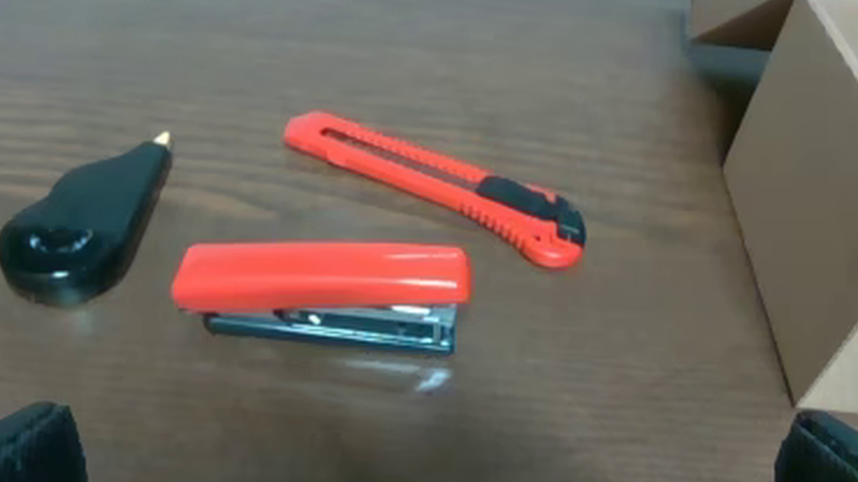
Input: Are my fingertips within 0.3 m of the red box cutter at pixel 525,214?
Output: Yep
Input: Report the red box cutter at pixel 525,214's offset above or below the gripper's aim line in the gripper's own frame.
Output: Down by 0.079 m
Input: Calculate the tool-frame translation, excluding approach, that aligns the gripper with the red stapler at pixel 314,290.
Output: Left by 0.038 m; down by 0.073 m
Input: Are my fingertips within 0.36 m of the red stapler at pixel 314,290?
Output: Yep
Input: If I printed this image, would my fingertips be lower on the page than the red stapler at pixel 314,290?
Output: Yep
